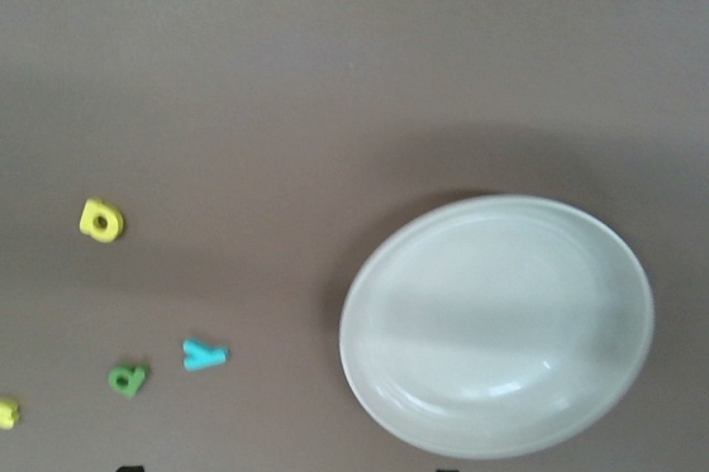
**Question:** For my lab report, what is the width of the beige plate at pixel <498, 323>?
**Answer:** Close to 0.198 m.

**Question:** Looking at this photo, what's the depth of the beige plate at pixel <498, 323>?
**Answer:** 0.337 m.

